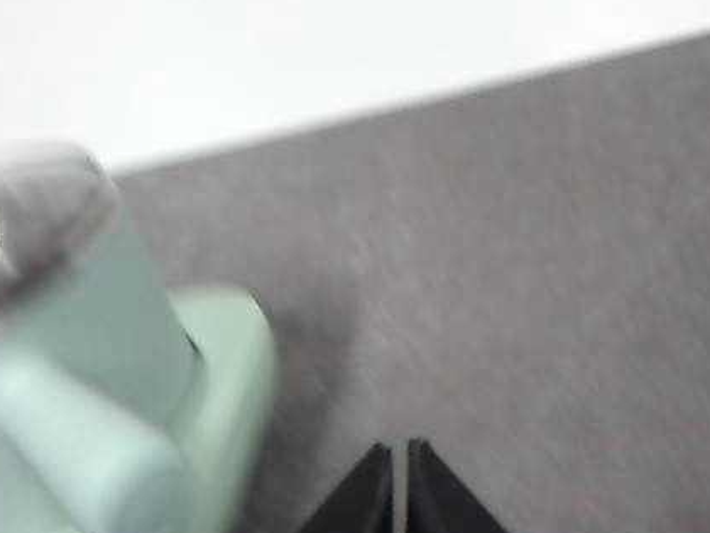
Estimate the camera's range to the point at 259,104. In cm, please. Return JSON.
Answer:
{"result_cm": 74.6}
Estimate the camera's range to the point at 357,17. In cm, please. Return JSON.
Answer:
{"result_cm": 69.2}
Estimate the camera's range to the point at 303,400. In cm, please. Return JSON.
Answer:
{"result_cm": 39.2}
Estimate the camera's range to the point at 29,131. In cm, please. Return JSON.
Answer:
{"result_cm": 79.4}
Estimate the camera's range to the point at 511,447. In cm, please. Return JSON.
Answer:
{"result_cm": 32.1}
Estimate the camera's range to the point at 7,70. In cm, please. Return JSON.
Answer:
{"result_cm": 76.5}
